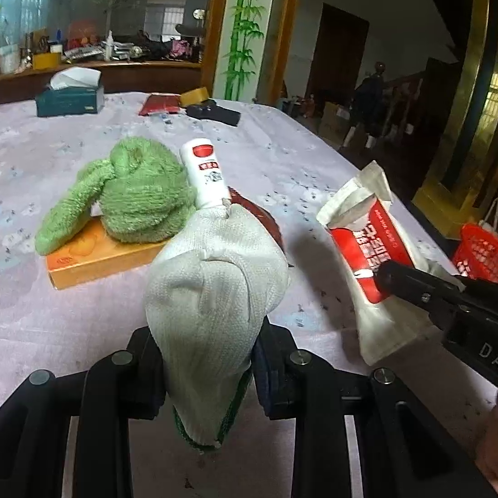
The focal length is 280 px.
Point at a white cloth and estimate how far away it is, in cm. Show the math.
Position in the image: (214, 293)
Opposite edges: (145, 293), (254, 340)
Size in the image = sqrt((254 - 145)^2 + (340 - 293)^2) = 119 px
Actual size: about 3.9 cm
Distance = focal length * actual size / size in the image = 280 * 3.9 / 119 = 9.2 cm
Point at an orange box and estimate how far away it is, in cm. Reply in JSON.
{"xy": [106, 257], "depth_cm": 17.9}
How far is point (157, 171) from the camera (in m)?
0.155
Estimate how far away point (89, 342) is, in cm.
14.8
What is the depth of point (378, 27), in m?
3.264
